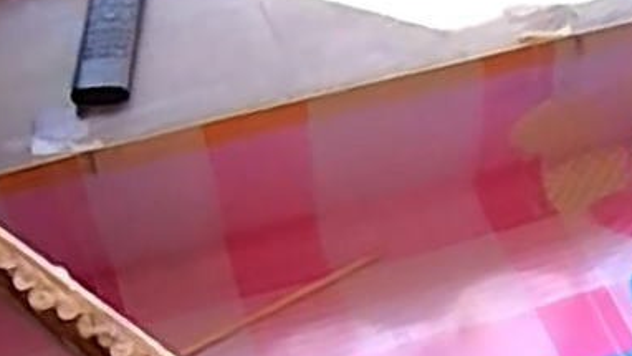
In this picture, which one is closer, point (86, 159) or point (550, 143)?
point (86, 159)

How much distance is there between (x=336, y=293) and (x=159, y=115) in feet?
0.679

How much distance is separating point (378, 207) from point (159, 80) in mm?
214

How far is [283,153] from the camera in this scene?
88.1 centimetres

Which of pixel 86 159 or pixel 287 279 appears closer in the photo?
pixel 86 159

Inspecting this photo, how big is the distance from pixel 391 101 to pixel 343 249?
0.140 m

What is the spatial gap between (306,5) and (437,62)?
0.124 m

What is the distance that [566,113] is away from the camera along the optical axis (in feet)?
3.047

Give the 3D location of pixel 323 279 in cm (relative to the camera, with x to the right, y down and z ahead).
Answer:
(0.6, 8.0, 93.0)

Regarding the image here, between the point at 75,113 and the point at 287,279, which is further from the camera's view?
the point at 287,279

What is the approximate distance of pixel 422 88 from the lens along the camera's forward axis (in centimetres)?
87.9

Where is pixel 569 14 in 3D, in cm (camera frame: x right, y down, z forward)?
(19.7, -12.7, 89.2)

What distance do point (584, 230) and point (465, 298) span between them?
116 mm

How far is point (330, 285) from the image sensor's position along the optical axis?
92.7 centimetres

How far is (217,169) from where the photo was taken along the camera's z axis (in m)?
0.862

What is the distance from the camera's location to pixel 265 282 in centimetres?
93.2

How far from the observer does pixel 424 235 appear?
0.948m

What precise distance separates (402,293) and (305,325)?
0.082 m

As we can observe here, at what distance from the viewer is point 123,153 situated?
83.4cm

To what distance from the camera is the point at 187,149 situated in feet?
2.761

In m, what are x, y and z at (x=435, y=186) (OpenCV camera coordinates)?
(0.098, 0.007, 0.948)
